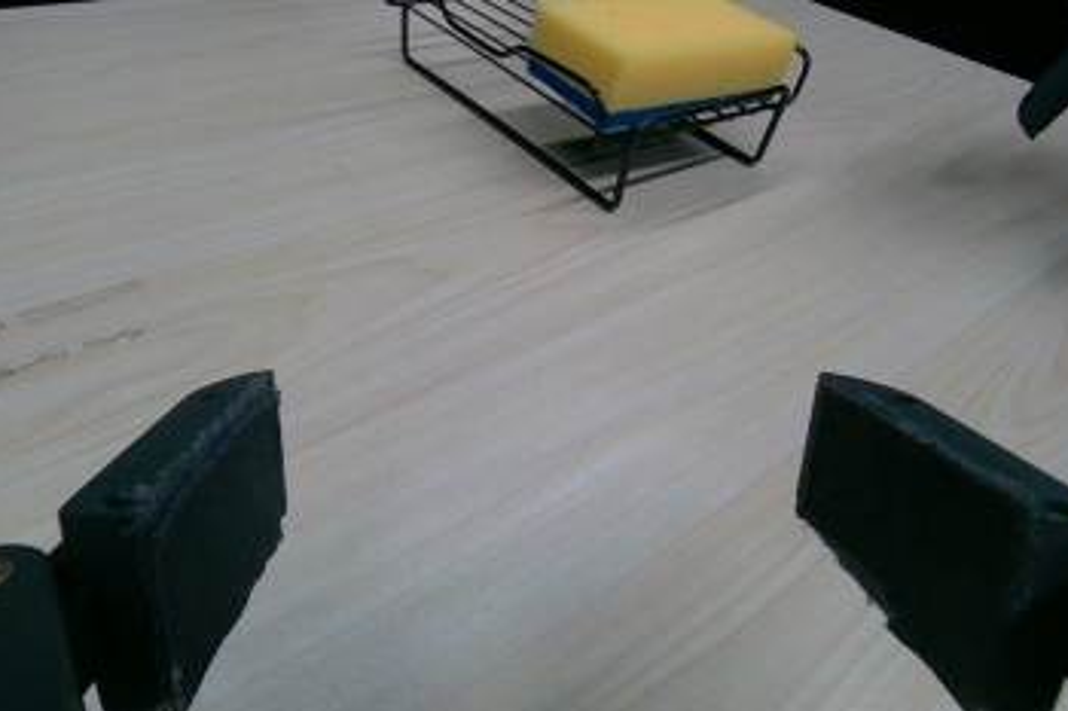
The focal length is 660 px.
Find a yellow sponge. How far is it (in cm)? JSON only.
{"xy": [663, 53], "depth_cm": 28.6}
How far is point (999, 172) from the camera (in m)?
0.381
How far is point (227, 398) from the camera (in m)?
0.087
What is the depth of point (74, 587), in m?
0.065
